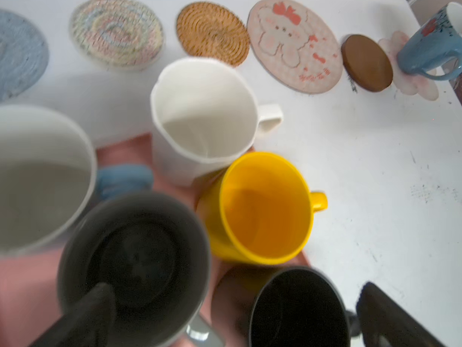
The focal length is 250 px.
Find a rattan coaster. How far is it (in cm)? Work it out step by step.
Location: (211, 31)
Endpoints: (177, 22), (249, 41)
Size in pixels = √((249 − 177)² + (41 − 22)²) = 74 px
Actual size ≈ 10.6 cm
Depth = focal length × actual size / size in pixels = 250 × 10.6 / 74 = 35.8 cm
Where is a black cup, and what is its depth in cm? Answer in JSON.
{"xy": [292, 325], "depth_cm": 24.0}
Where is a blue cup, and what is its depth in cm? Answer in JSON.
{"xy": [450, 34], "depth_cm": 41.0}
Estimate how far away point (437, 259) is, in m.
0.371
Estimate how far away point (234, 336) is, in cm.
19.1
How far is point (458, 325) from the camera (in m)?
0.344
